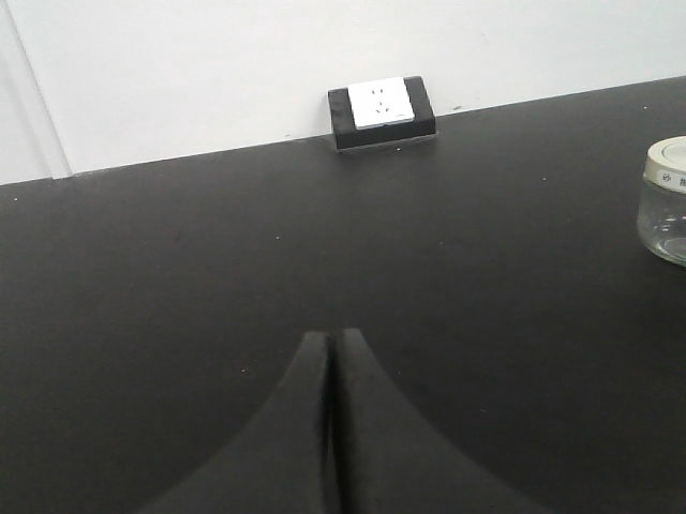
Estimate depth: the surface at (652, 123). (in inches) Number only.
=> 26.7
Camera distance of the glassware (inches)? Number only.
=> 15.0
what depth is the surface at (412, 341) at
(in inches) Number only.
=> 14.2
